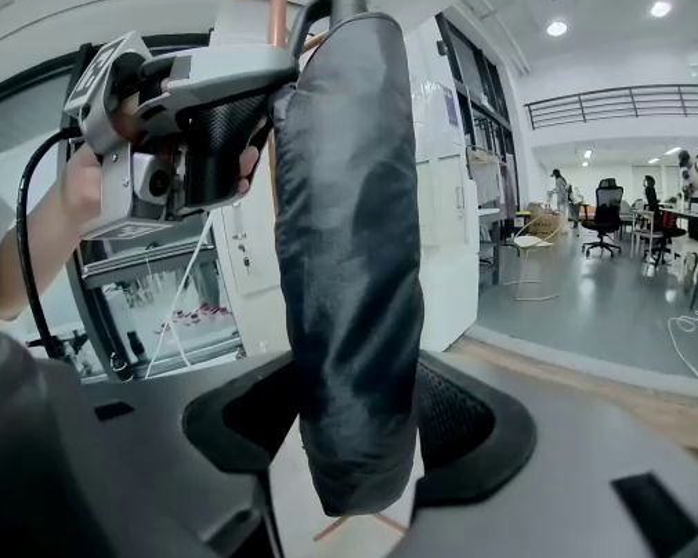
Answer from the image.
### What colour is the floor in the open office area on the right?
Grey

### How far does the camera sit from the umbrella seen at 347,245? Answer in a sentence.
From where the picture was taken, the umbrella seen at 347,245 is about 8 cm away.

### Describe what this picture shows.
A gripper is around a long object in a dark, shiny fabric cover, with a hand holding a similar device on the left and an office with chairs and people in the background on the right.

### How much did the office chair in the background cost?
I can't tell the chair's price from the photo.

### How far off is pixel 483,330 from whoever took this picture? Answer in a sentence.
Along the camera's viewing axis, pixel 483,330 is 131 cm out.

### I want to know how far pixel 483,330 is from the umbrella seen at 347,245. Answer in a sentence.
The direct distance between pixel 483,330 and the umbrella seen at 347,245 works out to 159 cm.

